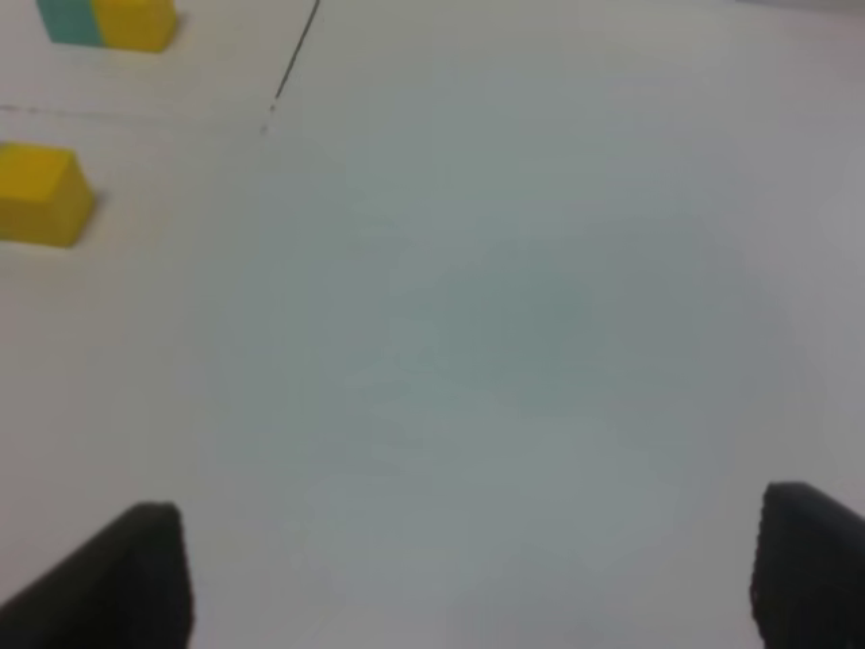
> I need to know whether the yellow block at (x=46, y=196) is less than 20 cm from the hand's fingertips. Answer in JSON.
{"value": false}
